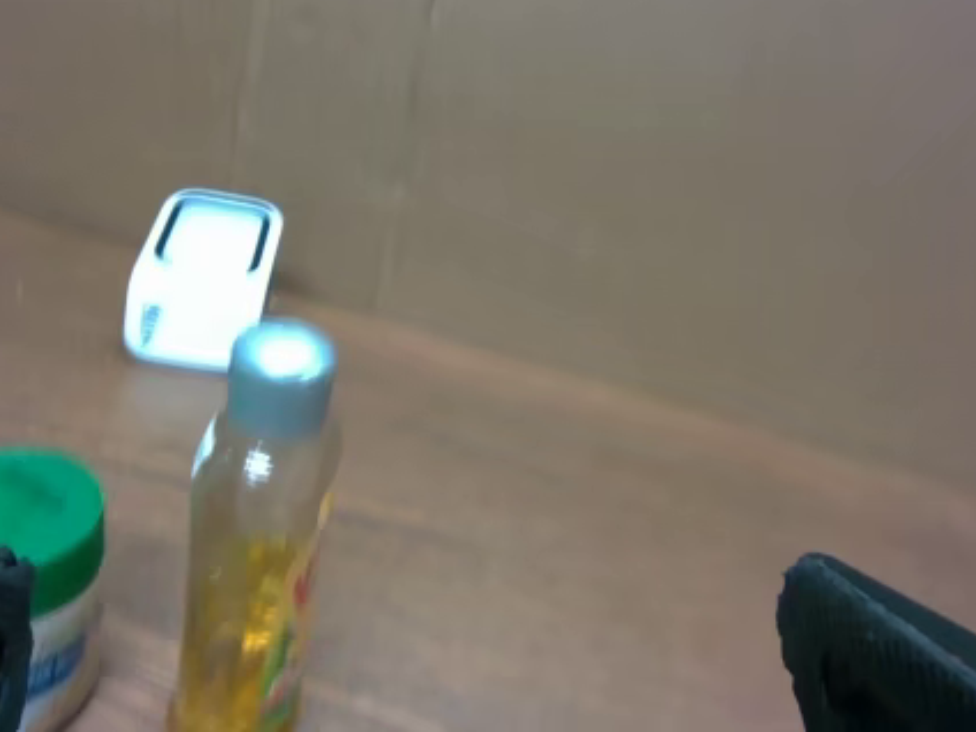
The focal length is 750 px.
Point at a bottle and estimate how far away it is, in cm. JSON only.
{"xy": [270, 445], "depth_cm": 21.7}
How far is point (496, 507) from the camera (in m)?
0.438
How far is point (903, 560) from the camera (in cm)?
47.0
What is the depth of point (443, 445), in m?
0.487
